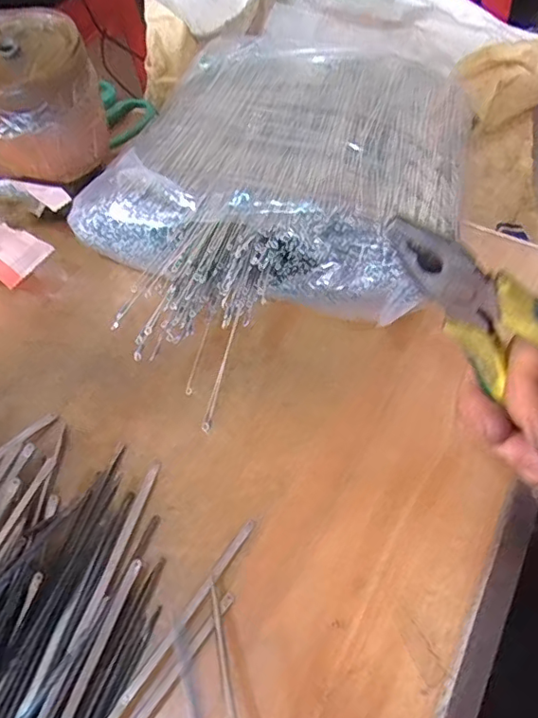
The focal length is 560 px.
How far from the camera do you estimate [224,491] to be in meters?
0.29

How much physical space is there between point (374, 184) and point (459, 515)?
18.4cm

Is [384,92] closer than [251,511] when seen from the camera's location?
No

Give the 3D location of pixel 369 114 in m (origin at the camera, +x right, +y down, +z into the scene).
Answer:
(0.063, -0.154, 0.350)

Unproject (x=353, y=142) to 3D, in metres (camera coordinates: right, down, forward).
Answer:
(0.051, -0.129, 0.332)

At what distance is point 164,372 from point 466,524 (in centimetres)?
18.5

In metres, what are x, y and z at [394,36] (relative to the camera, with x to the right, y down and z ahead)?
(0.112, -0.287, 0.496)

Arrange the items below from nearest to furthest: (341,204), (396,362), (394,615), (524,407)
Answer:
(524,407), (394,615), (341,204), (396,362)

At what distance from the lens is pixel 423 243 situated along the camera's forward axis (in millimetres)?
211

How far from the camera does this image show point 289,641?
256mm

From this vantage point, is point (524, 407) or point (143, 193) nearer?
point (524, 407)

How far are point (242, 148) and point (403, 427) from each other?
0.636ft

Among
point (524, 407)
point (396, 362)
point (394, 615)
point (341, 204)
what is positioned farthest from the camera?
point (396, 362)

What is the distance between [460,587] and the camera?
268 mm

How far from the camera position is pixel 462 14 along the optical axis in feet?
1.44

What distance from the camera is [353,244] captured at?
11.77 inches

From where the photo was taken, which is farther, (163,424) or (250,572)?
(163,424)

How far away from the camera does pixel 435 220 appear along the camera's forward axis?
31.0 centimetres

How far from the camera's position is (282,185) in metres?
0.31

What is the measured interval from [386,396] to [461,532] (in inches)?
3.29

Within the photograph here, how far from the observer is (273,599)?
26.6 centimetres

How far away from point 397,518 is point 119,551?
14.1 centimetres

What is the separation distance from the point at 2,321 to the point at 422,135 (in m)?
0.29
